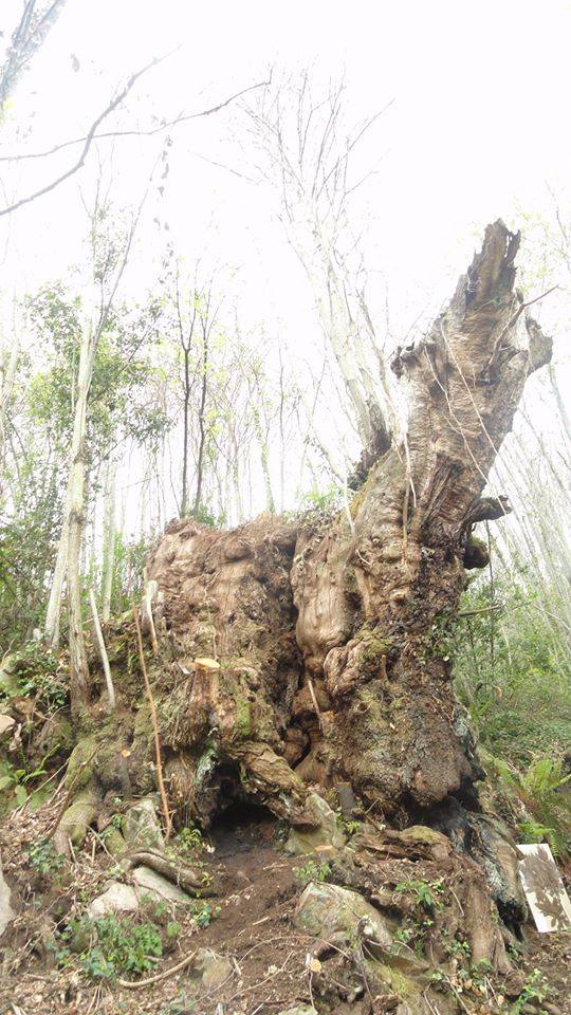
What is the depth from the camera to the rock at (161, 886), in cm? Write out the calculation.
Edge pixels: (133, 870), (190, 904)
True size parallel to the image plane ≈ 39.2 cm
Size in the image = √((190 − 133)² + (904 − 870)²) = 66 px
Focal length ≈ 570 px
Distance = focal length × true size ÷ size in the image = 570 × 39.2 ÷ 66 = 338.5 cm
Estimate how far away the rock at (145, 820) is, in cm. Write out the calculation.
Edge pixels: (144, 796), (144, 849)
True size parallel to the image plane ≈ 35.1 cm
Size in the image = 849 − 796 = 53 px
Distance = focal length × true size ÷ size in the image = 570 × 35.1 ÷ 53 = 377.5 cm
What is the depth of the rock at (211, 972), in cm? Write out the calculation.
Edge pixels: (210, 949), (210, 990)
True size parallel to the image plane ≈ 20.3 cm
Size in the image = 990 − 949 = 41 px
Distance = focal length × true size ÷ size in the image = 570 × 20.3 ÷ 41 = 282.2 cm
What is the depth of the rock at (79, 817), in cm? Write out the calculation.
Edge pixels: (93, 790), (60, 852)
True size parallel to the image plane ≈ 48.1 cm
Size in the image = √((93 − 60)² + (852 − 790)²) = 70 px
Distance = focal length × true size ÷ size in the image = 570 × 48.1 ÷ 70 = 391.7 cm
